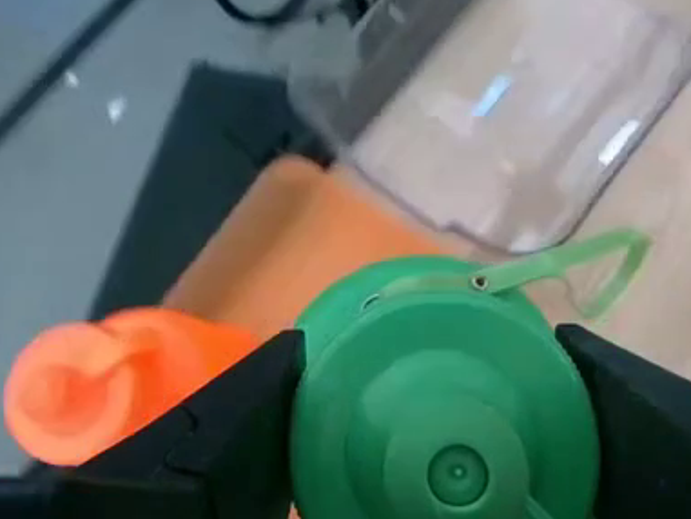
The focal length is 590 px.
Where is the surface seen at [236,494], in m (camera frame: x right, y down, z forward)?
(-0.013, 0.027, 0.070)

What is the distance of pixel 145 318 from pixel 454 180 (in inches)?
8.68

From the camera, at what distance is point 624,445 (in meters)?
0.08

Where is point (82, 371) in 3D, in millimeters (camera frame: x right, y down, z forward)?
(-82, 35, 187)

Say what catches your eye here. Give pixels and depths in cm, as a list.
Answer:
- green bottle (441, 430): 7.5 cm

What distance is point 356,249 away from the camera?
0.38m

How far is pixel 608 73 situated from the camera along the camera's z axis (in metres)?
0.39

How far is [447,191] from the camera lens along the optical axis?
382mm

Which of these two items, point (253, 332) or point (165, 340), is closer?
point (165, 340)

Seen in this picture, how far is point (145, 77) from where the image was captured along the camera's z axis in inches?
58.41

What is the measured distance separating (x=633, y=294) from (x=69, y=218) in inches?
53.41

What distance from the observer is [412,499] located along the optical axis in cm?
7.5

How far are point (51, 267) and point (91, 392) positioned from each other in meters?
1.34

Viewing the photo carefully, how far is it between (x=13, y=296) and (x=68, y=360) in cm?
137.7

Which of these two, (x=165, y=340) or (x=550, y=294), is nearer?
(x=165, y=340)

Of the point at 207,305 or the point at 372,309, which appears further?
the point at 207,305

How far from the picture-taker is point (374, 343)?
0.278ft

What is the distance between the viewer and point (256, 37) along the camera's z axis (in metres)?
1.46
